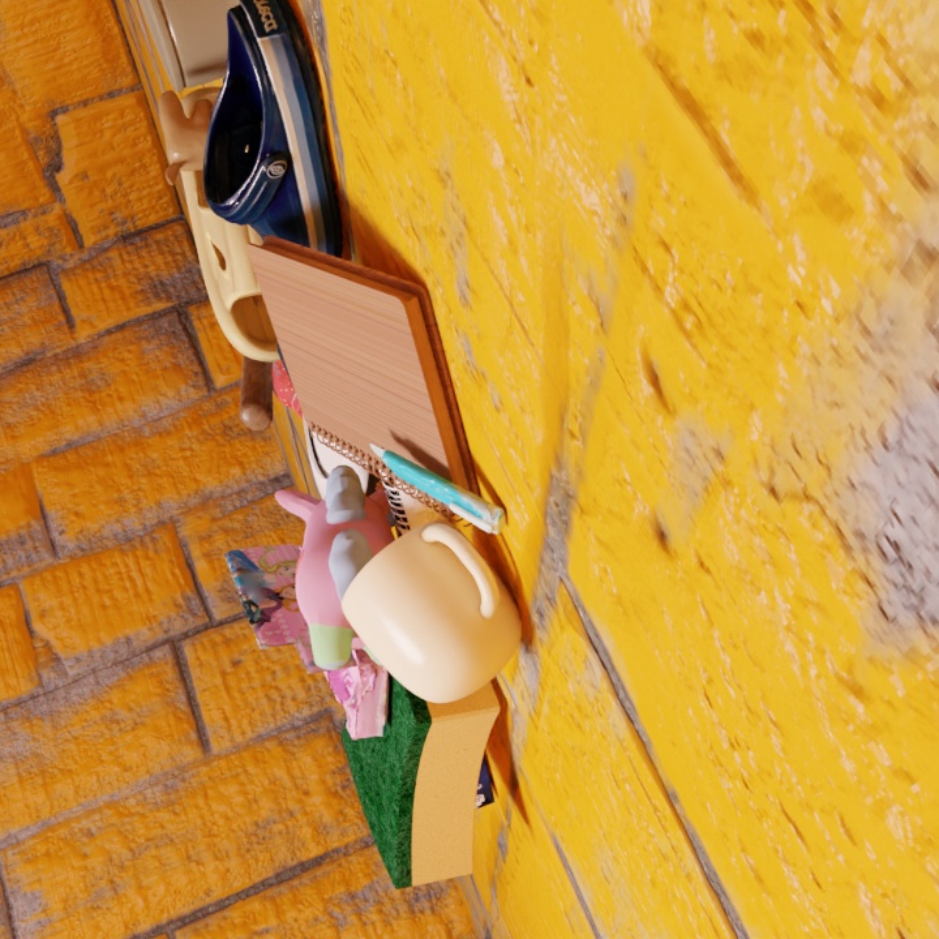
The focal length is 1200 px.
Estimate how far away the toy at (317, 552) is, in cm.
96.9
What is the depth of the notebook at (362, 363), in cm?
82.2
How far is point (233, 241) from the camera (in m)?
1.021
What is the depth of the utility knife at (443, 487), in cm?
75.9
